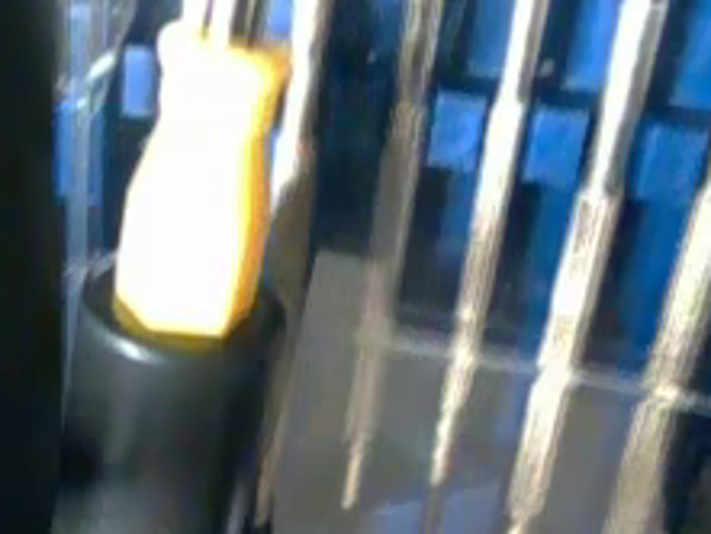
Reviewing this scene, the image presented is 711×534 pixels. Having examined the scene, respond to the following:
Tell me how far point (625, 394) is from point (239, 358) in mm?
48

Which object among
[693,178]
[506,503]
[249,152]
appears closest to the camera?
[249,152]

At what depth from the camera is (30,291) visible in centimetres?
12.4

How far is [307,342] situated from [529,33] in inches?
1.61

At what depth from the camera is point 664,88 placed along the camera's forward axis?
0.10m

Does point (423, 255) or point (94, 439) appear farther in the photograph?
point (423, 255)

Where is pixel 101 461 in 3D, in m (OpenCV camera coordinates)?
(-0.020, 0.015, 0.084)

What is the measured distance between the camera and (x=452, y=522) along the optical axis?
0.405ft

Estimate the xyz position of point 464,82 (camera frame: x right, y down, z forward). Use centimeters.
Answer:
(1.0, -1.8, 10.1)

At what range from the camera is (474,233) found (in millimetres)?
107

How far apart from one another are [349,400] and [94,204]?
3.5 cm

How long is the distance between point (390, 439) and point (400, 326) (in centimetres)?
1.4

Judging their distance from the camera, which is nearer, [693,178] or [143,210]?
[143,210]

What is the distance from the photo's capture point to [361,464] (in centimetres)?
12.1

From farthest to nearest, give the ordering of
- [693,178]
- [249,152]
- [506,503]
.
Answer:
[506,503] > [693,178] > [249,152]

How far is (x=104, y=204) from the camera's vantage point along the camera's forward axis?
0.11 metres

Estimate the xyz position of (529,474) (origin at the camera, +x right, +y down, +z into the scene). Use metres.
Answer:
(0.018, 0.022, 0.119)

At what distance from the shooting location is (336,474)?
12.2 cm

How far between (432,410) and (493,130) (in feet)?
0.11

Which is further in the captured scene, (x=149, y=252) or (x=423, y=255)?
(x=423, y=255)

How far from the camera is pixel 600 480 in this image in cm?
11.8

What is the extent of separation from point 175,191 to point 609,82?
4.4 cm

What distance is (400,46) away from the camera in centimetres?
9.9
